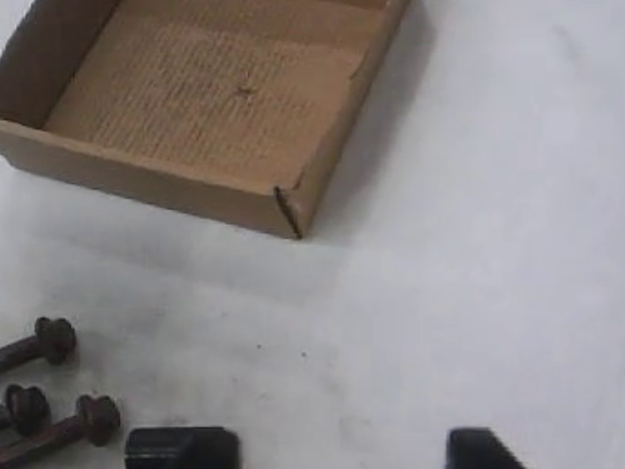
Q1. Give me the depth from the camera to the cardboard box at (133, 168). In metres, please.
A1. 0.364 m.

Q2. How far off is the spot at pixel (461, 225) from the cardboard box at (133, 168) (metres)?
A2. 0.135 m.

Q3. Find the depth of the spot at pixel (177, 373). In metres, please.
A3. 0.352 m.

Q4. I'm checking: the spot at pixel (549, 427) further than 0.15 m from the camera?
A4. Yes.

